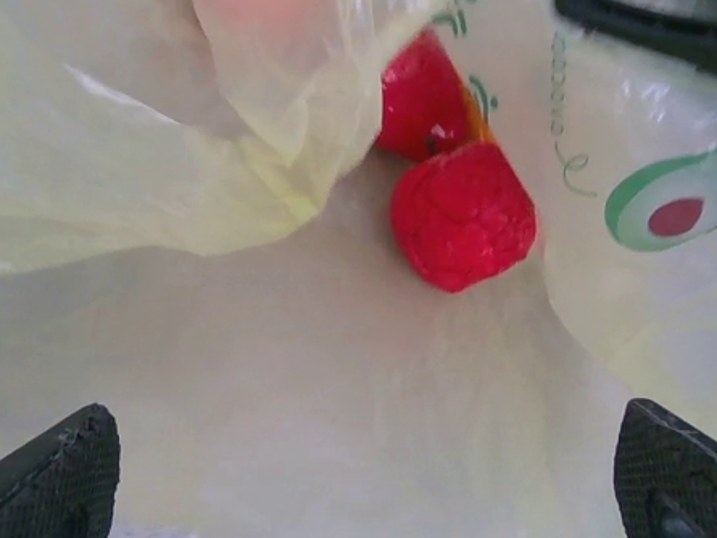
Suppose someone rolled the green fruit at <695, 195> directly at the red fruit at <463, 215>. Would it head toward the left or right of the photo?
left

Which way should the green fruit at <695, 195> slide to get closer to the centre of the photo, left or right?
left

